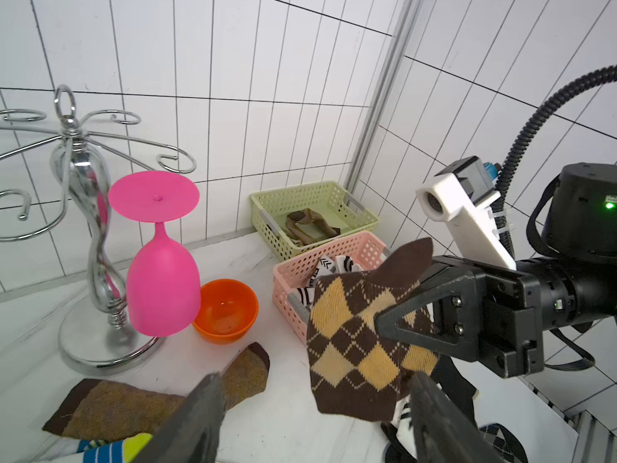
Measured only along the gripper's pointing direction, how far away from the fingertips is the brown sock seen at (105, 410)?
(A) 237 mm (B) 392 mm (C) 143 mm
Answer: (C)
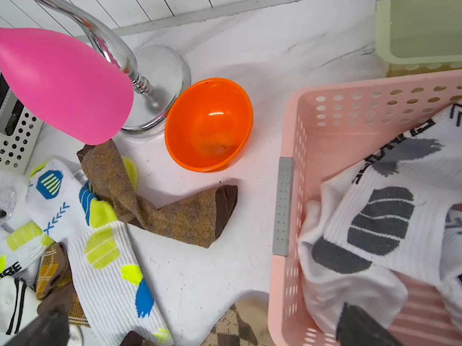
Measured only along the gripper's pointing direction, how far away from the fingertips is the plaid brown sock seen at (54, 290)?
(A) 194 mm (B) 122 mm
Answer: (A)
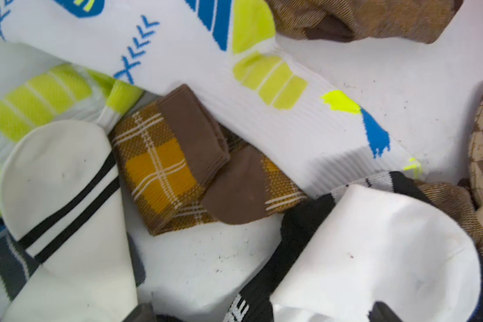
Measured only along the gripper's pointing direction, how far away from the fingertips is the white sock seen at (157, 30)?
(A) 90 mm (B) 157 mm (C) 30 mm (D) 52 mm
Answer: (B)
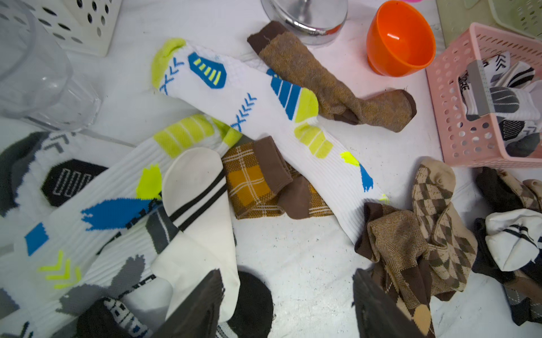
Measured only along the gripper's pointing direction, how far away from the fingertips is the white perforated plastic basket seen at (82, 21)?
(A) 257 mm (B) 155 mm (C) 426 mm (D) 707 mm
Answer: (B)
